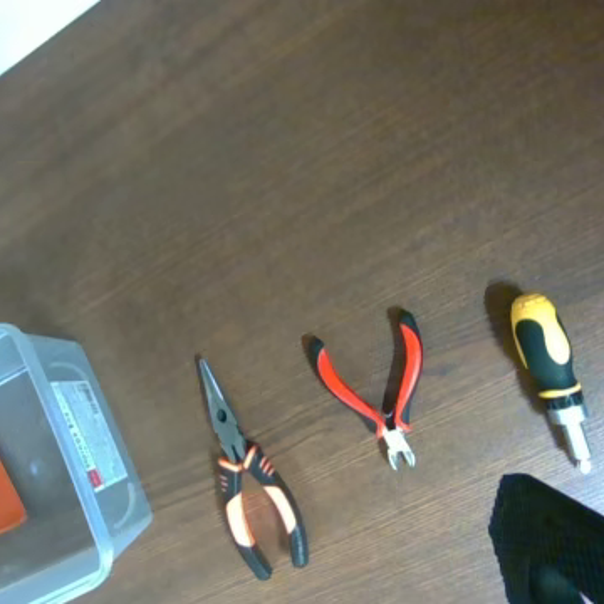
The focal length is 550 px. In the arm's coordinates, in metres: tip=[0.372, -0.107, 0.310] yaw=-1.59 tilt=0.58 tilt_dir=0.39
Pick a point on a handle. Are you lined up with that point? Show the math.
Handle: at (542, 341)
Going straight down, the gripper lands at: (341, 392)
Offset right in the image ≈ 0.128 m
Offset up in the image ≈ 0.036 m
Image right, in the arm's axes = (cos(yaw), sin(yaw)) = (cos(-1.59), sin(-1.59)) = (-0.019, -1.000)
Image up, in the arm's axes = (-sin(yaw), cos(yaw)) = (1.000, -0.019)
Move = offset right × image right + offset up × image up = 0.128 × (-0.019, -1.000) + 0.036 × (1.000, -0.019) = (0.034, -0.129) m
New position = tip + move = (0.372, -0.107) + (0.034, -0.129) = (0.406, -0.236) m
Distance to move = √(0.034² + (-0.129)²) = 0.133 m
Lined up (within 0.02 m)? 0.133 ≥ 0.02, so no
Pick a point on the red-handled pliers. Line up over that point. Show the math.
Red-handled pliers: at (390, 421)
Going straight down, the gripper lands at: (341, 392)
Offset right in the image ≈ 0.034 m
Offset up in the image ≈ -0.020 m
Image right, in the arm's axes = (cos(yaw), sin(yaw)) = (cos(-1.59), sin(-1.59)) = (-0.019, -1.000)
Image up, in the arm's axes = (-sin(yaw), cos(yaw)) = (1.000, -0.019)
Move = offset right × image right + offset up × image up = 0.034 × (-0.019, -1.000) + (-0.020) × (1.000, -0.019) = (-0.021, -0.034) m
New position = tip + move = (0.372, -0.107) + (-0.021, -0.034) = (0.351, -0.141) m
Distance to move = √((-0.021)² + (-0.034)²) = 0.040 m
Lined up already (within 0.02 m)? 0.040 ≥ 0.02, so no
